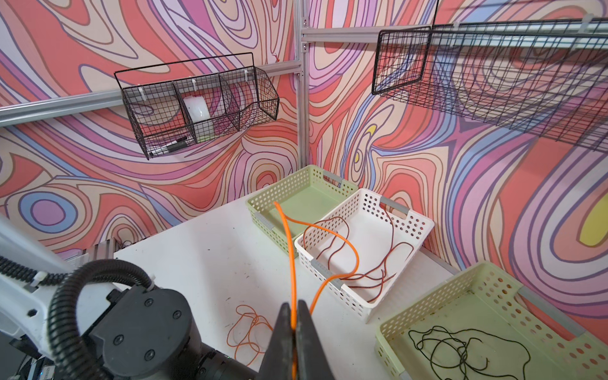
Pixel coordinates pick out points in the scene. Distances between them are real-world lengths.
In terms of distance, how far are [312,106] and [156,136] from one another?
1.740 feet

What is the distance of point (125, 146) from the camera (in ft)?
1.860

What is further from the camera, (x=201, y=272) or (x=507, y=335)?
(x=201, y=272)

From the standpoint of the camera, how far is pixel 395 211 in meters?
0.622

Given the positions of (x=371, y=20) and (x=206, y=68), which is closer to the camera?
(x=371, y=20)

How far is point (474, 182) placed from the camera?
48.5 cm

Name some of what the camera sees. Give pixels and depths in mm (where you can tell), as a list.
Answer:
- reddish-brown cable (375, 275)
- white basket (354, 294): 409 mm
- orange cable (291, 251)
- white table (201, 251): 594 mm
- green basket (261, 201): 677 mm

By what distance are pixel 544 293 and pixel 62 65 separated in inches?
42.49

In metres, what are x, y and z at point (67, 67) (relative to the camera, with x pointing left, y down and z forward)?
(0.520, -0.254, 0.439)

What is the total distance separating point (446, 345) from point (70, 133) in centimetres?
92.6

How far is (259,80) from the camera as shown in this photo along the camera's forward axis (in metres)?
0.680

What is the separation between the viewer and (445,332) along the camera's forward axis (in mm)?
435

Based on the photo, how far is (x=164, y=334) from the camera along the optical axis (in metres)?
0.153

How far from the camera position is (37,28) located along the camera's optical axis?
0.394 metres

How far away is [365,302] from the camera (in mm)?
396

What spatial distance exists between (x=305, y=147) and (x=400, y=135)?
0.421 metres

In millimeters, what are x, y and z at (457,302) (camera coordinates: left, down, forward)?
(-324, 224, 481)
